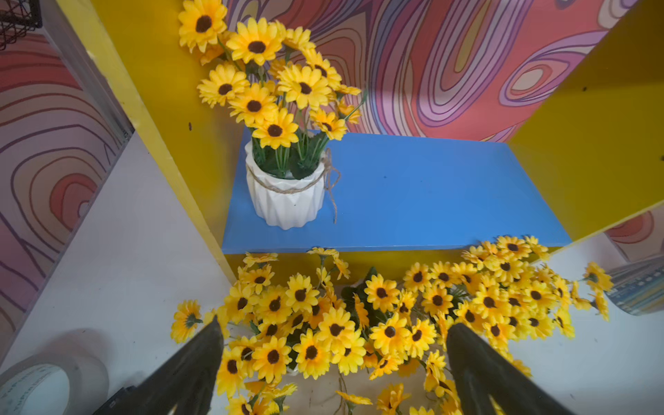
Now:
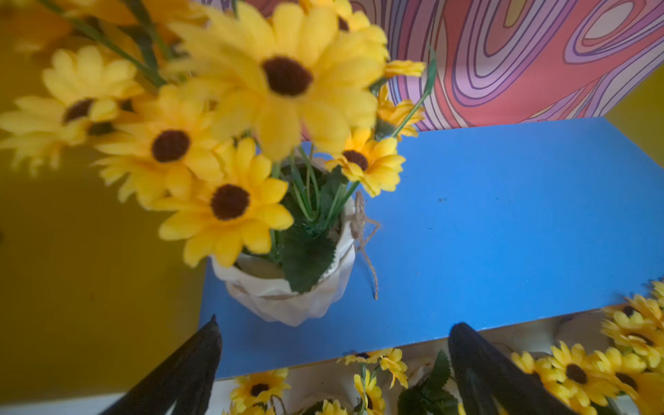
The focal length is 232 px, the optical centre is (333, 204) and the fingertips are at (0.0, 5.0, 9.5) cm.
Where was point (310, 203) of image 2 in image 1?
[303, 151]
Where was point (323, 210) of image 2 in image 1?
[309, 154]
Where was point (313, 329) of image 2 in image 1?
[296, 233]
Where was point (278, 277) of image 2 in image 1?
[284, 179]
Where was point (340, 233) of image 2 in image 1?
[317, 165]
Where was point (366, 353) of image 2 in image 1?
[324, 248]
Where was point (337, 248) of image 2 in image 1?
[314, 171]
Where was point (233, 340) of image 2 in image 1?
[247, 232]
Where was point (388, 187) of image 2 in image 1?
[337, 138]
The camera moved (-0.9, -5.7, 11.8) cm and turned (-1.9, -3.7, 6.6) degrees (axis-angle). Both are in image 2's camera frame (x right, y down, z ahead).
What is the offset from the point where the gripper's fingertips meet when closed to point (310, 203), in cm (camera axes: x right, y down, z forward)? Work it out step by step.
In image 1: (303, 151)
Lens distortion: small, but non-square pixels can throw off triangulation
Depth: about 11.7 cm
Right of the camera = (x - centre x) * depth / focal length = (310 - 333) * 11.7 / 232 = -1.2 cm
Down from the camera = (y - centre y) * depth / focal length = (203 - 204) * 11.7 / 232 = -0.1 cm
From the fingertips = (right, down, depth) - fingertips = (-1.2, -0.1, 11.7) - (0.0, 5.0, 9.5) = (-1.2, -5.1, 2.2) cm
If I closed now, would that point be between the fingertips? no
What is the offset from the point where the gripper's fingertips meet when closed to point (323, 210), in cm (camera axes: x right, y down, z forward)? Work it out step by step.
In image 1: (309, 154)
Lens distortion: small, but non-square pixels can throw off triangulation
Depth: about 11.8 cm
Right of the camera = (x - centre x) * depth / focal length = (323 - 333) * 11.8 / 232 = -0.5 cm
Down from the camera = (y - centre y) * depth / focal length = (210 - 204) * 11.8 / 232 = 0.3 cm
From the fingertips = (right, down, depth) - fingertips = (-0.5, 0.3, 11.8) - (0.0, 5.0, 9.5) = (-0.5, -4.7, 2.3) cm
If I closed now, would that point be between the fingertips? no
